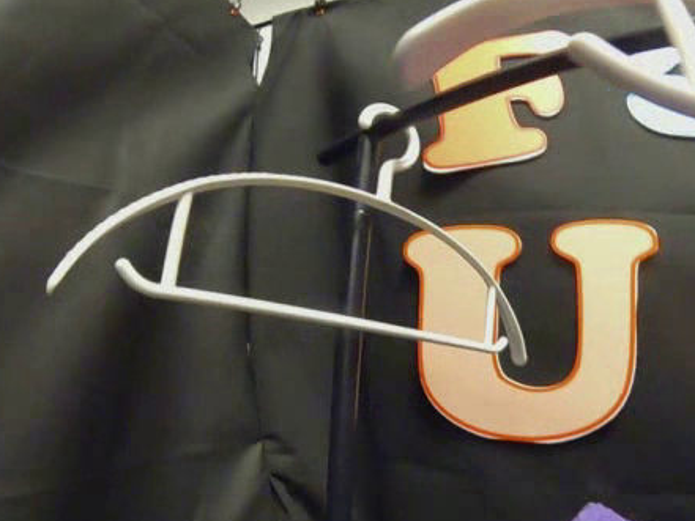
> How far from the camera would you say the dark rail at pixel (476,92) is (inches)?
11.8
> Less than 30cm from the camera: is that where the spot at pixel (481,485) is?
No.
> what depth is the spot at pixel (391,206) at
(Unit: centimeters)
33.7
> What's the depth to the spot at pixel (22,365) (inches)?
16.9
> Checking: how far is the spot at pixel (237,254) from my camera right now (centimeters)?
77.6
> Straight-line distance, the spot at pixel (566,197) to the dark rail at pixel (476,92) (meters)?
0.330
